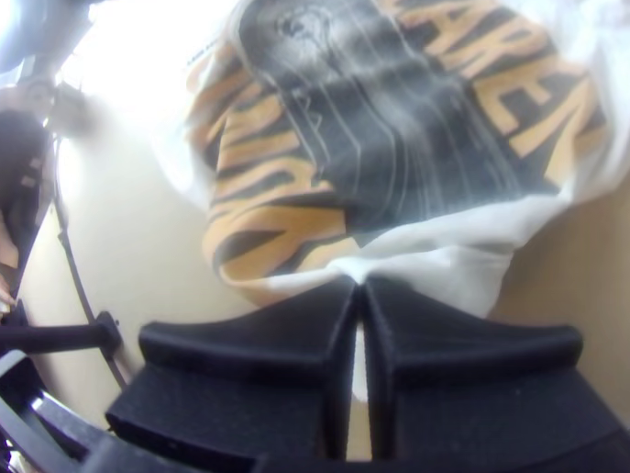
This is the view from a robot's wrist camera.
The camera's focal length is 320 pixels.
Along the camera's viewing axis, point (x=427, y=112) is 7.4 inches out.
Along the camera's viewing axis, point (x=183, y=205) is 11.0 inches out.
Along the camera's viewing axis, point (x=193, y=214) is 10.8 inches out.
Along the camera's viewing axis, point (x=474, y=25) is 8.2 inches out.
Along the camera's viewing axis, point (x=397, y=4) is 9.4 inches out.
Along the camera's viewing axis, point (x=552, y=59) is 6.9 inches out.
